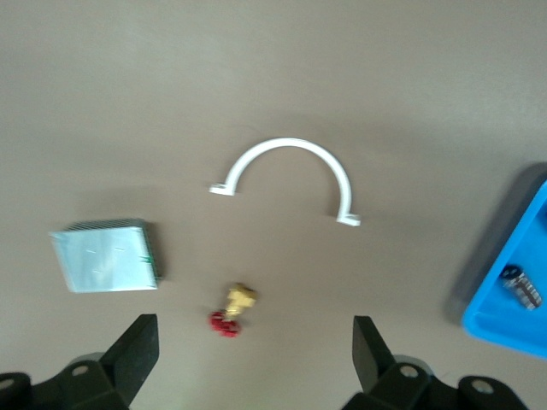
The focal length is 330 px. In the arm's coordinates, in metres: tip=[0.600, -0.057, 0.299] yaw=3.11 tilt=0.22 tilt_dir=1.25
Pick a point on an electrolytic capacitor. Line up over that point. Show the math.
Electrolytic capacitor: pixel (514, 277)
Going straight down, the gripper lands at: (281, 189)
Error right in the image ≈ 0.315 m
Error up in the image ≈ -0.119 m
Image right, in the arm's axes = (cos(yaw), sin(yaw)) = (cos(3.11), sin(3.11)) = (-1.000, 0.032)
Image up, in the arm's axes = (-sin(yaw), cos(yaw)) = (-0.032, -1.000)
Move = error right × image right + error up × image up = 0.315 × (-1.000, 0.032) + (-0.119) × (-0.032, -1.000) = (-0.311, 0.129) m
Goal = tip + move = (0.600, -0.057) + (-0.311, 0.129) = (0.289, 0.072) m
Length of the move = √((-0.311)² + 0.129²) = 0.337 m
Already lined up (within 0.02 m)? 0.337 ≥ 0.02, so no
